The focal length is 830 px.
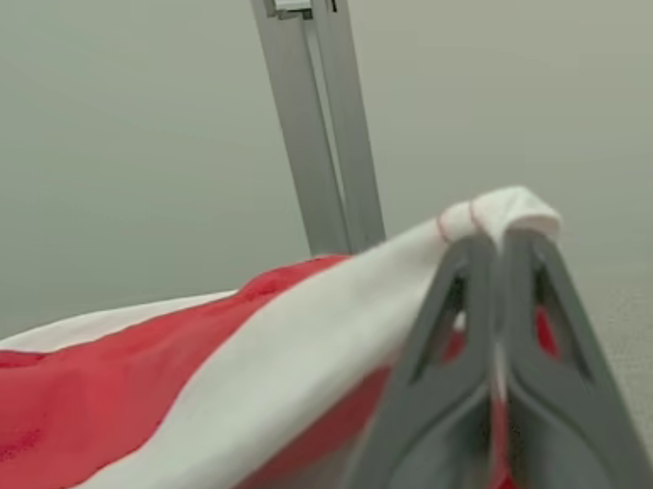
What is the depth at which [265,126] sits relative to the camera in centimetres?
76.0

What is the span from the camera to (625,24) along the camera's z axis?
65.4cm

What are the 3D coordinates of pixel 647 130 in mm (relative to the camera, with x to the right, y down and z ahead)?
(280, -100, 691)

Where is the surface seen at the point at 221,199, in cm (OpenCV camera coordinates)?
(-9.6, -4.3, 80.2)

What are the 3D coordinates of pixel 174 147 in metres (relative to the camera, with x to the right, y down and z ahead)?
(-0.136, -0.090, 0.785)

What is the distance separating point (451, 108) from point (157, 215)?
301 millimetres

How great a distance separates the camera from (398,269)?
0.384 ft

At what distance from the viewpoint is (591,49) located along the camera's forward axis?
2.198 ft

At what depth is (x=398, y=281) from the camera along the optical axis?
4.62 inches

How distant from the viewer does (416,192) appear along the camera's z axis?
2.501 feet

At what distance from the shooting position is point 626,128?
695 millimetres

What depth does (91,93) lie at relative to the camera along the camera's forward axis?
77.5cm

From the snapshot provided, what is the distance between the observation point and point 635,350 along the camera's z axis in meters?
0.370
